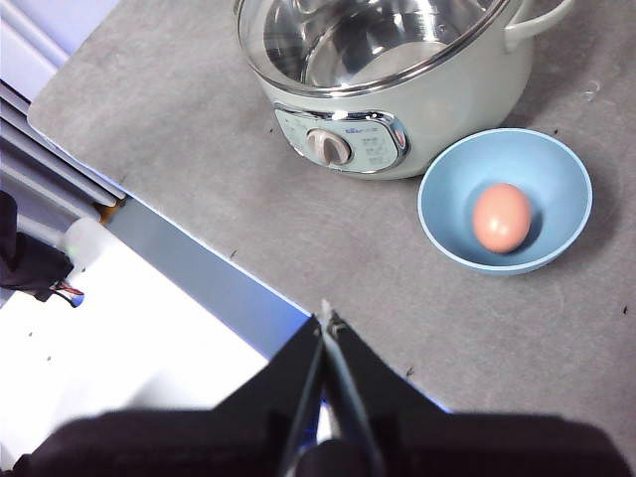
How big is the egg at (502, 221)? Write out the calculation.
True size ~ 5.6 cm
Edges: (502, 183), (502, 252)
Size in the image = 252 - 183 = 69 px
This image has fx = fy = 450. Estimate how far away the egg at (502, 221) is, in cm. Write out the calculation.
Distance = focal length * true size / size in the image = 450 * 5.6 / 69 = 36.5 cm
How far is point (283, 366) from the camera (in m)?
0.096
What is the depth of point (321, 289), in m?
0.418
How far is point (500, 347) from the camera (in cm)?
34.5
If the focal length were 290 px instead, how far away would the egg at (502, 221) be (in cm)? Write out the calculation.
Distance = focal length * true size / size in the image = 290 * 5.6 / 69 = 23.5 cm
